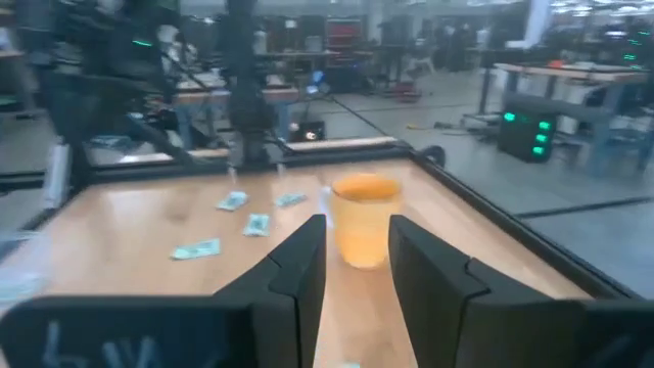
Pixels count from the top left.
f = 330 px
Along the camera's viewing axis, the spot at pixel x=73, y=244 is 475 millimeters out.
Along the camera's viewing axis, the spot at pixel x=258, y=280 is 65 millimeters out.
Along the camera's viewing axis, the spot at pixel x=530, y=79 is 3343 millimeters out.
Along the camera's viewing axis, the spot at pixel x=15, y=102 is 3590 millimeters out.
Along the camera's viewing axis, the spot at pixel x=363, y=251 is 404 millimeters out.
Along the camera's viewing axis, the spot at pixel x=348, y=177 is 431 millimeters out.
